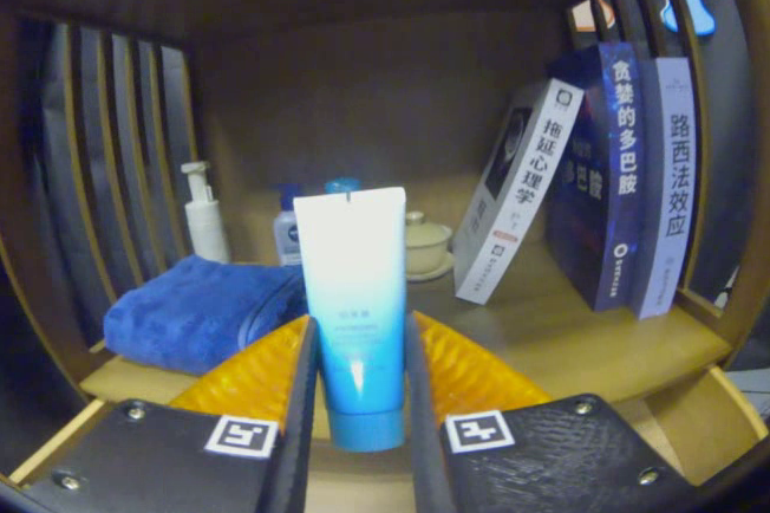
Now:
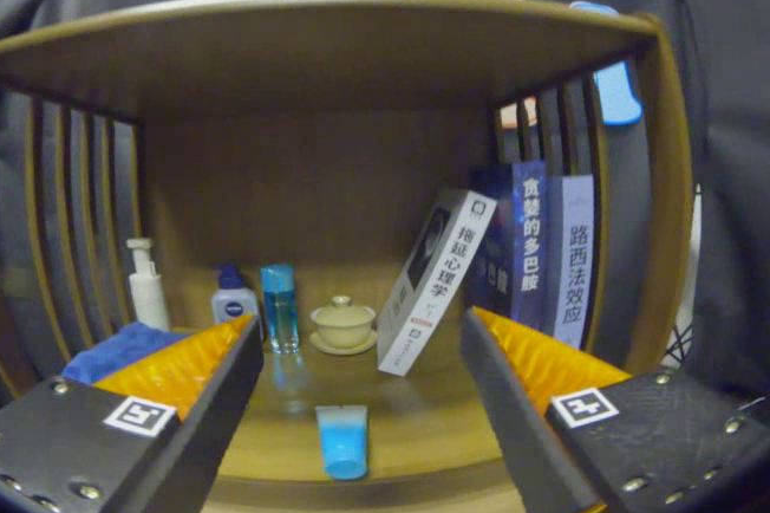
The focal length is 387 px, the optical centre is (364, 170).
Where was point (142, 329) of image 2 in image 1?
[198, 262]
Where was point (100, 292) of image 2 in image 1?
[154, 228]
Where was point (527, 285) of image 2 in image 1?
[624, 187]
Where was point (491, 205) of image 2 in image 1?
[578, 94]
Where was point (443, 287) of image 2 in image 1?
[529, 192]
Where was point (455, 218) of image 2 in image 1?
[538, 112]
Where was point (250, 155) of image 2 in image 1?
[310, 69]
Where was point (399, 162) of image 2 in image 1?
[471, 68]
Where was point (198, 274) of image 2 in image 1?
[259, 199]
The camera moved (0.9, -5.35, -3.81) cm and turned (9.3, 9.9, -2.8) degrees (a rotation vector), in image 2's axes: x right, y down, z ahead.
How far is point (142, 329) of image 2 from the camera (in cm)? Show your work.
Same point in image 1: (198, 262)
Lens distortion: too large to triangulate
Estimated depth ~ 36.9 cm
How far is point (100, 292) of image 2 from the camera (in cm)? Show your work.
Same point in image 1: (154, 228)
Lens distortion: too large to triangulate
Estimated depth ~ 34.6 cm
